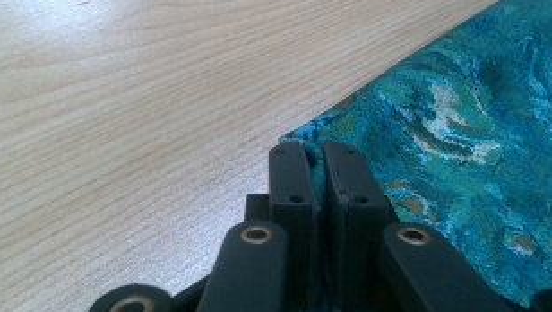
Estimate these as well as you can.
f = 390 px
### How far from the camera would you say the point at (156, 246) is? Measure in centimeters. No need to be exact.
10 cm.

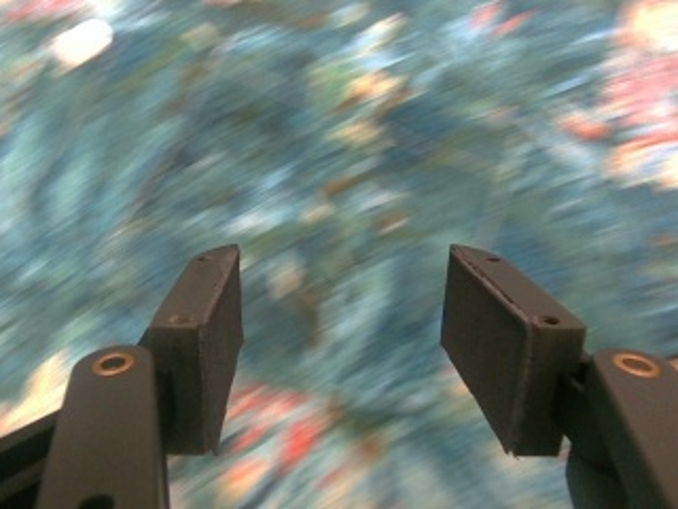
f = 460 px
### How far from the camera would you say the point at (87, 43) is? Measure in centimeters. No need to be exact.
19 cm.

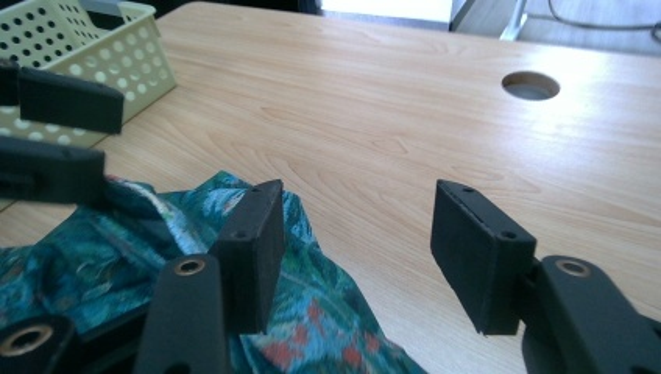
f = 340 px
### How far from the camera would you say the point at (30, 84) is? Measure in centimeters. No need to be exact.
15 cm.

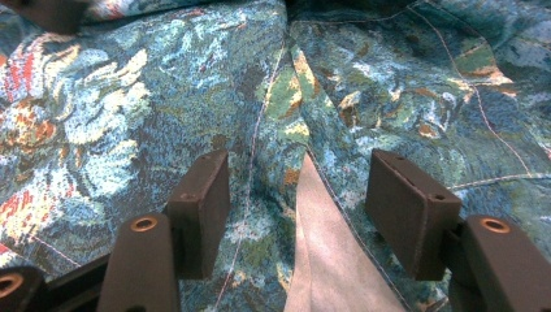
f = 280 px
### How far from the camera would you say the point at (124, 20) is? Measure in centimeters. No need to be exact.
14 cm.

